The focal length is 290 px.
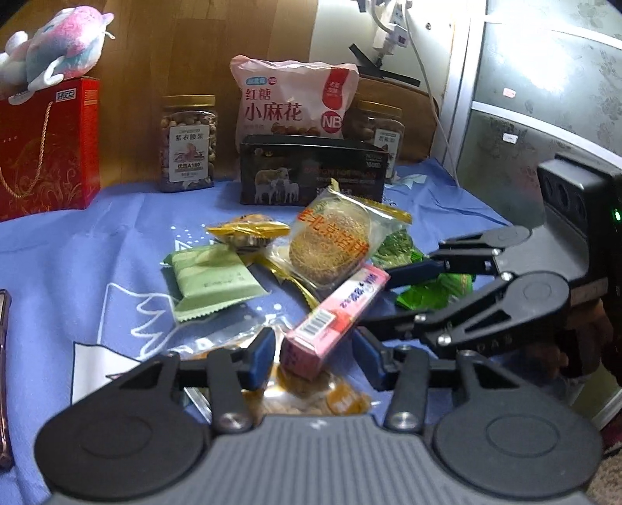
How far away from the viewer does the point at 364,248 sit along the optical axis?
21.9 centimetres

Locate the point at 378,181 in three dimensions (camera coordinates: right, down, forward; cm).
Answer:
(8.6, -12.2, 39.6)

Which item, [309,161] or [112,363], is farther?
[309,161]

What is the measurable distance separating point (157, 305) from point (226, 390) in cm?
14.2

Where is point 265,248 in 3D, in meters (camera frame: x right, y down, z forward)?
(-0.046, -0.017, 0.250)

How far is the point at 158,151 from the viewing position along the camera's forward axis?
434 millimetres

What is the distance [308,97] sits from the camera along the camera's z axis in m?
0.448

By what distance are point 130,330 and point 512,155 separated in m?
0.761

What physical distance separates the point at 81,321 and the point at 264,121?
0.415 metres

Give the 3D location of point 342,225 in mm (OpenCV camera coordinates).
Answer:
(19, -34, 233)

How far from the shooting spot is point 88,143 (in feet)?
0.979

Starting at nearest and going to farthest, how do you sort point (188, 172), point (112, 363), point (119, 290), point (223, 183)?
point (112, 363)
point (119, 290)
point (188, 172)
point (223, 183)

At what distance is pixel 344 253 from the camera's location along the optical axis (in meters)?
0.220

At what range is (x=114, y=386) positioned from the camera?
6.4 cm

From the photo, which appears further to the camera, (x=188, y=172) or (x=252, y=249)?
(x=188, y=172)

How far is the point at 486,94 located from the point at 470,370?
76.2cm

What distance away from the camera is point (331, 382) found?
0.497 feet

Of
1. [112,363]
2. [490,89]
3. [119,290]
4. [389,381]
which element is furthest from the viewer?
[490,89]

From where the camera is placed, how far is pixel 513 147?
52.8cm

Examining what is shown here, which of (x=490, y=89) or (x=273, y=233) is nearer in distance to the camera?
(x=273, y=233)

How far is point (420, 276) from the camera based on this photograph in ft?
0.725

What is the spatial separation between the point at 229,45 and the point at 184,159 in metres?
0.236

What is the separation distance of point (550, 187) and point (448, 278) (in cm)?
11.7
